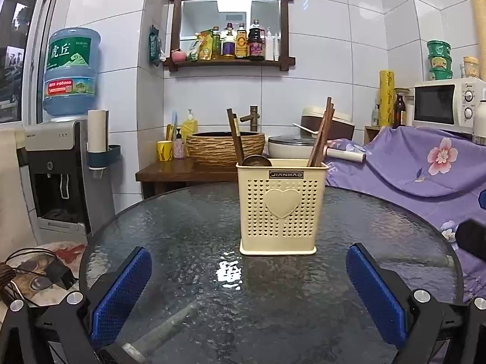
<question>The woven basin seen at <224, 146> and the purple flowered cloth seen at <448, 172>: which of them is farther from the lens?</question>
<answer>the woven basin</answer>
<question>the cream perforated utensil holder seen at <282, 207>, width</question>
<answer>0.131 metres</answer>
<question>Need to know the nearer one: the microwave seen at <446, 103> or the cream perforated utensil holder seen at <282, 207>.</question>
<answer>the cream perforated utensil holder</answer>
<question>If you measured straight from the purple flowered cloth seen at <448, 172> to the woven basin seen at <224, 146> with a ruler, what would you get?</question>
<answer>0.930 metres</answer>
